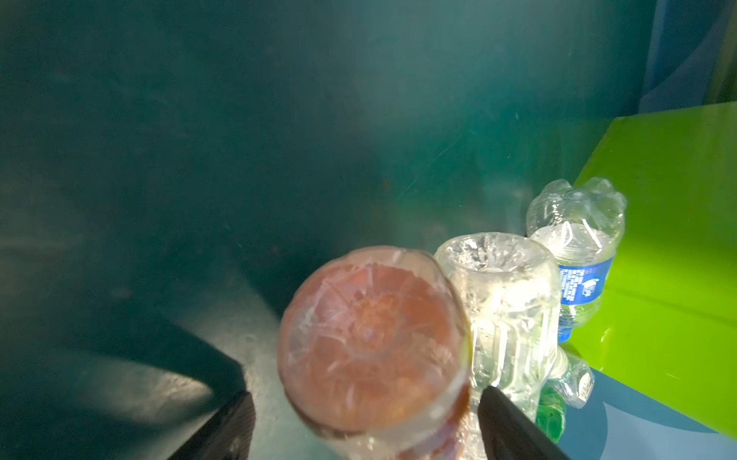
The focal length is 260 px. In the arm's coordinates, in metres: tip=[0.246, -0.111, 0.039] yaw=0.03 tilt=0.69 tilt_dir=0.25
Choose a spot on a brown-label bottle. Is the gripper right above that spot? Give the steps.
Brown-label bottle: pixel (371, 343)
Going straight down, the gripper lands at: (319, 352)
Error right in the picture ≈ -0.006 m, ignoring height (the point only appears right of the landing spot because of the viewpoint)
Error up in the picture ≈ 0.032 m
Picture right, in the arm's axes = (cos(yaw), sin(yaw)) = (cos(0.03), sin(0.03)) = (1.000, 0.030)
Picture up, in the arm's axes = (-sin(yaw), cos(yaw)) = (-0.030, 1.000)
Move = error right × picture right + error up × picture up = -0.006 × (1.000, 0.030) + 0.032 × (-0.030, 1.000) = (-0.007, 0.032) m
New position = tip + move = (0.246, -0.111) + (-0.007, 0.032) = (0.239, -0.079) m
Length of the move = √((-0.007)² + 0.032²) = 0.033 m
Lined up (within 0.02 m)? 0.033 ≥ 0.02, so no
